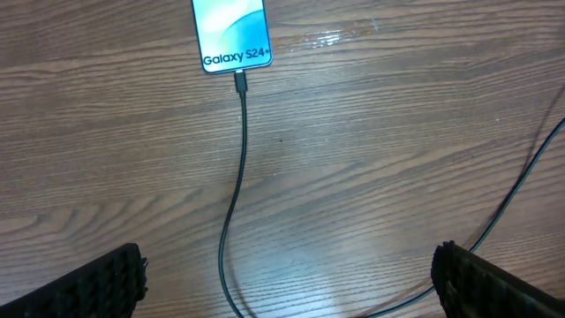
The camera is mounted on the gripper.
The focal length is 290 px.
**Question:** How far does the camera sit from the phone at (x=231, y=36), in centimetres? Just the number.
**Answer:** 29.9

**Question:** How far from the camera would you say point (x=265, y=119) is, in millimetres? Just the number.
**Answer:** 315

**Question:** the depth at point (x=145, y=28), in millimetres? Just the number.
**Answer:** 304

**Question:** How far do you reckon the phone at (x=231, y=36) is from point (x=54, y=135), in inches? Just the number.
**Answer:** 8.7

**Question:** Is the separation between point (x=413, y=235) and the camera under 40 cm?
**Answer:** Yes.

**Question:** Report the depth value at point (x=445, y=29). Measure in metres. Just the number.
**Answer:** 0.313

